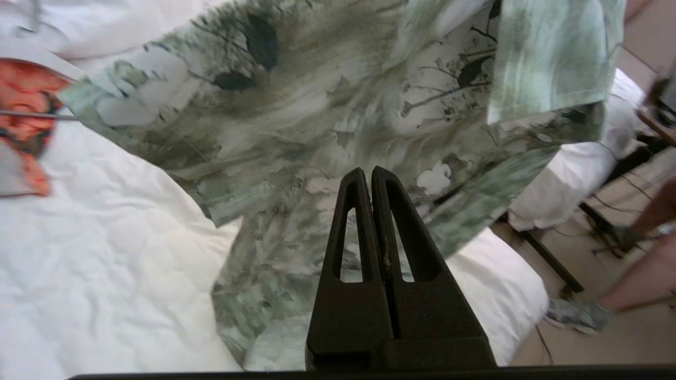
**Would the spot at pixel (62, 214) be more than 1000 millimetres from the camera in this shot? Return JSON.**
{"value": false}

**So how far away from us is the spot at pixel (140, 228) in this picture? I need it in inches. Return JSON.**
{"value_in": 22.7}

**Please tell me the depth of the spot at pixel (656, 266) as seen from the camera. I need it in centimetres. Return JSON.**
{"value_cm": 124.8}

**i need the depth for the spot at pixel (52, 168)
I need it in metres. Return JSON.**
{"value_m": 0.581}

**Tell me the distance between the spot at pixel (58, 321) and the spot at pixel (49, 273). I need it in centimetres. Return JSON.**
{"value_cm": 7.5}

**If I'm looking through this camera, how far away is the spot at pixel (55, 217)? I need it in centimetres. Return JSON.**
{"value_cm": 54.1}

